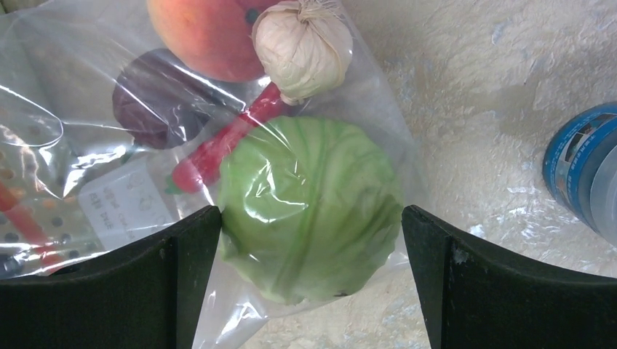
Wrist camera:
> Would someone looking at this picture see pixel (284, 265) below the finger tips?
yes
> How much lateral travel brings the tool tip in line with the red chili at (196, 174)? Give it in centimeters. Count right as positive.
-8.0
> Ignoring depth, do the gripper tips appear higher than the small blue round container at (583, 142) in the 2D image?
no
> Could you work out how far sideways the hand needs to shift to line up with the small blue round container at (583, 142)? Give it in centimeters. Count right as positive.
+12.3
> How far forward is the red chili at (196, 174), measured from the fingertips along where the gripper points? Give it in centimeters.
5.7
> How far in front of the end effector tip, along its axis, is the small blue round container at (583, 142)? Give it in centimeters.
1.9
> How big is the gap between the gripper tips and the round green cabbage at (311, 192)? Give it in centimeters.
1.9
